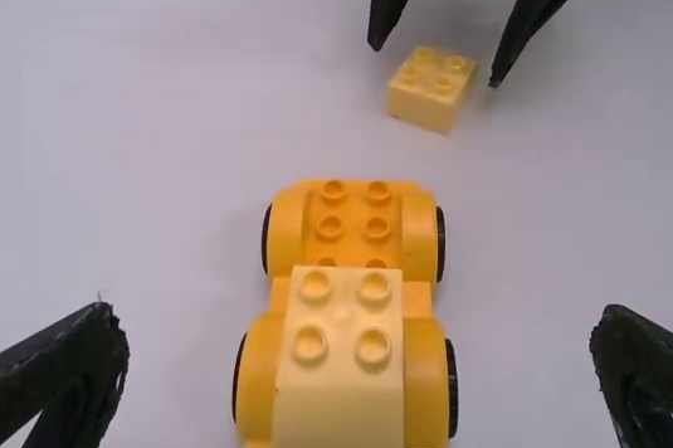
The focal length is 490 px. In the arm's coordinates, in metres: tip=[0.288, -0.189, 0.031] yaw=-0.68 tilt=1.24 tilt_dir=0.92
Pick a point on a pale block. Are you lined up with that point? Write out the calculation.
Pale block: pixel (341, 388)
Spot straight below the gripper: (367, 394)
Gap right in the image ≈ -0.006 m
Gap up in the image ≈ 0.001 m
Image right, in the arm's axes = (cos(yaw), sin(yaw)) = (cos(-0.68), sin(-0.68)) = (0.778, -0.629)
Image up, in the arm's axes = (-sin(yaw), cos(yaw)) = (0.629, 0.778)
Move = gap right × image right + gap up × image up = -0.006 × (0.778, -0.629) + 0.001 × (0.629, 0.778) = (-0.004, 0.005) m
Target = tip + move = (0.288, -0.189) + (-0.004, 0.005) = (0.284, -0.184) m
Length of the move = √((-0.004)² + 0.005²) = 0.006 m
Lined up (within 0.02 m)? 0.006 < 0.02, so yes
